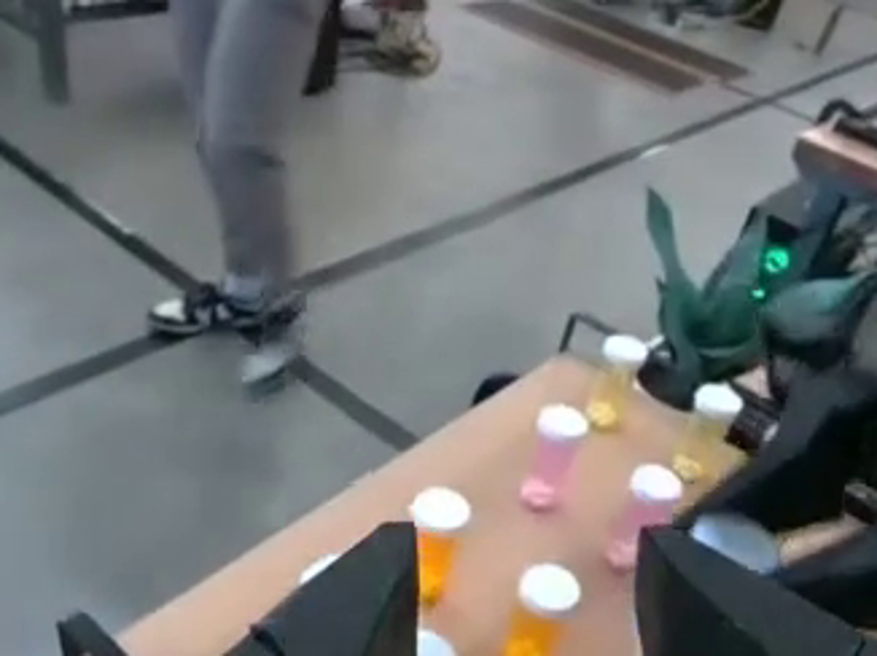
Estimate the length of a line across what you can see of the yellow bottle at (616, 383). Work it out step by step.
True size ≈ 6.5 cm
Opposite edges: (604, 431), (628, 337)
Size in the image = √((628 - 604)² + (431 - 337)²) = 97 px
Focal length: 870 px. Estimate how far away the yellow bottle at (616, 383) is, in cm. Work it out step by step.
Depth = focal length × true size / size in the image = 870 × 6.5 / 97 = 58.3 cm
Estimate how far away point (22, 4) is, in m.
3.105
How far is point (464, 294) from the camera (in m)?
2.630
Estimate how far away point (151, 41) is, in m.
3.715
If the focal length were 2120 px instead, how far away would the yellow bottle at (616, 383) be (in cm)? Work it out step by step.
Depth = focal length × true size / size in the image = 2120 × 6.5 / 97 = 142.1 cm
